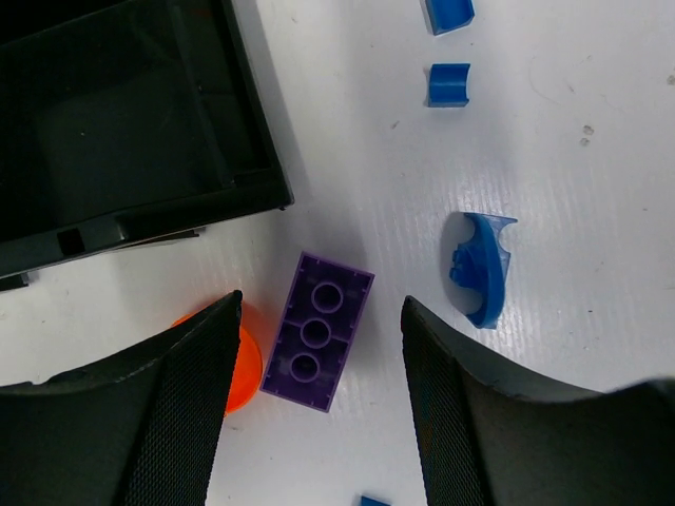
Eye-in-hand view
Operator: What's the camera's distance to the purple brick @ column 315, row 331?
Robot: Approx. 17.5cm
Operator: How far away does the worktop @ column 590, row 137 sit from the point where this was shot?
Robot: Approx. 17.8cm
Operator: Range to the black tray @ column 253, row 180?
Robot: Approx. 14.8cm
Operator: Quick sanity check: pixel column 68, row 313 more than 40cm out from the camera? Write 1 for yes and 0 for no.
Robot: 0
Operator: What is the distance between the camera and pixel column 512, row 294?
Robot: Approx. 18.7cm
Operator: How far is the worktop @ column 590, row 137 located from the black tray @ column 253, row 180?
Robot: Approx. 14.5cm
